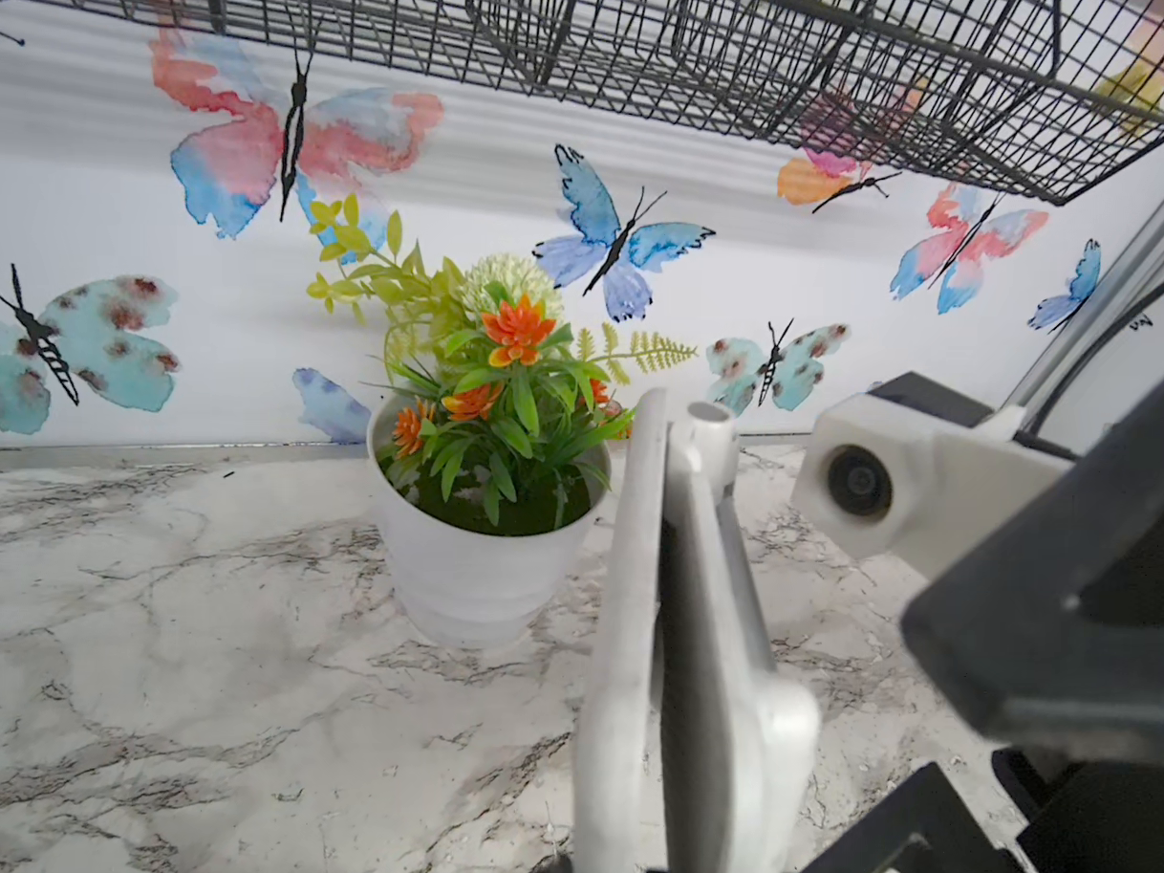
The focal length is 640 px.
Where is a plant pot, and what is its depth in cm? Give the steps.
Pixel: (474, 583)
Edge pixels: (375, 501), (558, 587)
Size in pixels = sqrt((558 - 375)^2 + (587 - 501)^2) = 202 px
Physical size: about 10.3 cm
Depth = focal length * physical size / size in pixels = 640 * 10.3 / 202 = 32.6 cm
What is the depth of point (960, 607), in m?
0.063
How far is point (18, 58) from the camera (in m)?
0.302
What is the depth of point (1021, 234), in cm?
59.5
